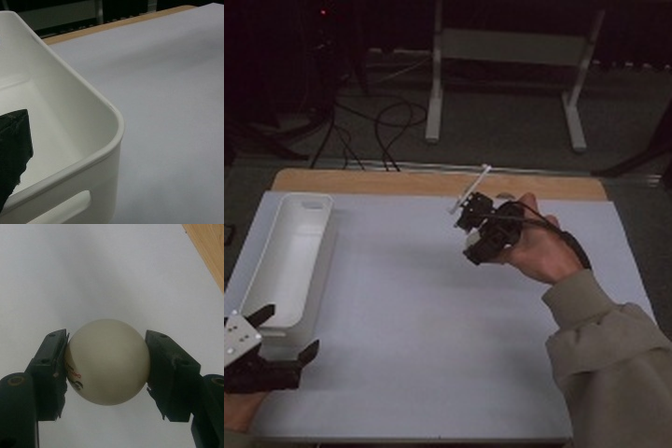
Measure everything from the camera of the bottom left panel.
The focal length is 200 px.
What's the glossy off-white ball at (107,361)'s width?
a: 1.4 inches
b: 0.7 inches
a
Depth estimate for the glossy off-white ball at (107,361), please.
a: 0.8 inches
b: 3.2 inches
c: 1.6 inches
b
